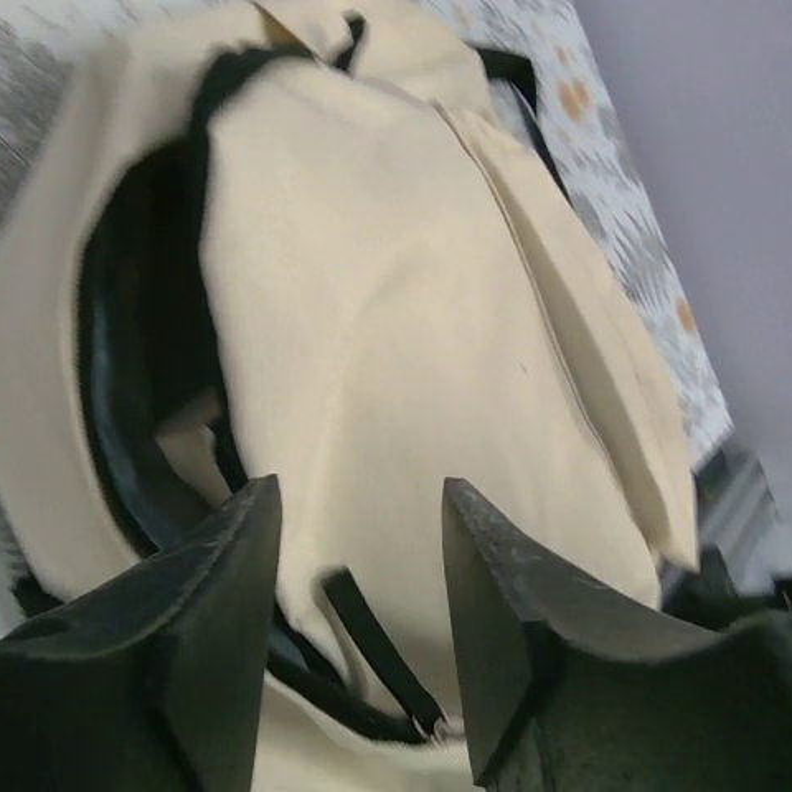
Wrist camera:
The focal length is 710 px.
Prompt: How much more forward travel do the fingers need to be level with the cream fabric at pixel 441,353? Tell me briefly.
Response: 8 cm from the fingertips.

Prompt: In this image, is the black zipper pull strap at pixel 378,650 less than 4 cm from the tips of the fingers? Yes or no?
Response: no

Prompt: Horizontal alignment with the cream fabric at pixel 441,353 requires moving which way, left or right? Answer in a sentence.
Response: I'm going with right.

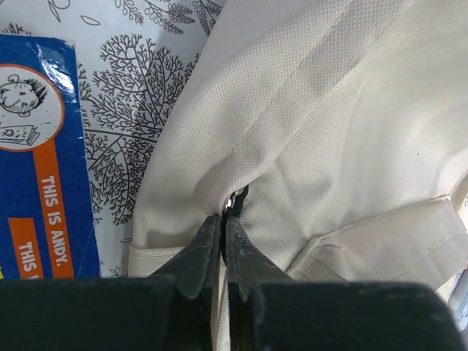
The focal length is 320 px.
Prompt: In this image, is the blue book at pixel 1,209 less than 4 cm from the tips of the fingers? Yes or no?
Response: no

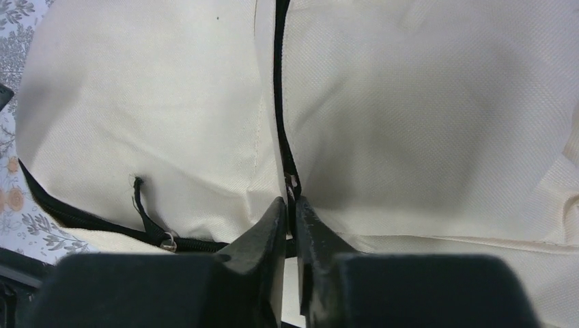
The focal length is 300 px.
Prompt: In this image, is the bag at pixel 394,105 less than 10 cm from the tips of the fingers? Yes or no?
Response: yes

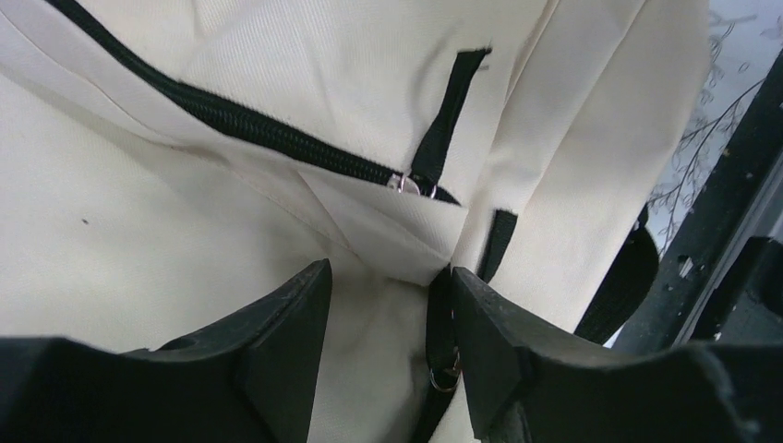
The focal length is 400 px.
Prompt: In this image, is the black zipper at pixel 232,119 less than 3.7 cm from the tips of the fingers? Yes or no?
Response: no

